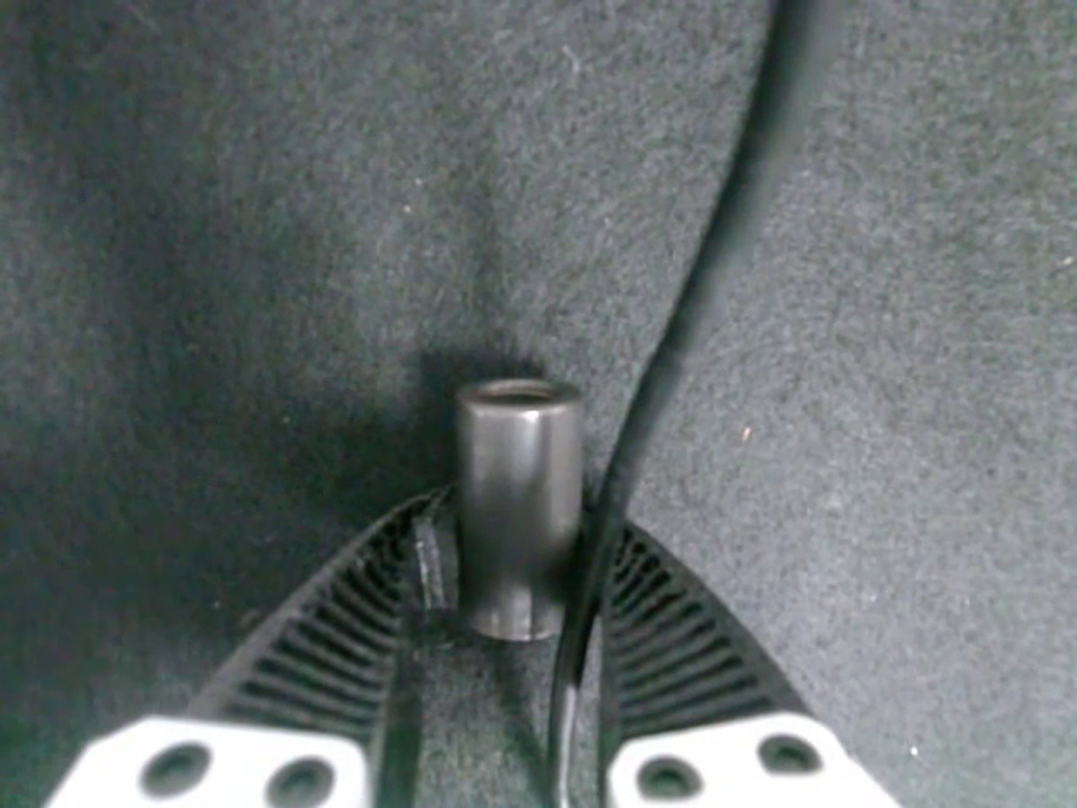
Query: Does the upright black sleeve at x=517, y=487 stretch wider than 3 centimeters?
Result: no
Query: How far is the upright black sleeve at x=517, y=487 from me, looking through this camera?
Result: Depth: 10.4 centimeters.
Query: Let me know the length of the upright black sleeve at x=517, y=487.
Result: It's about 3.8 centimeters long.
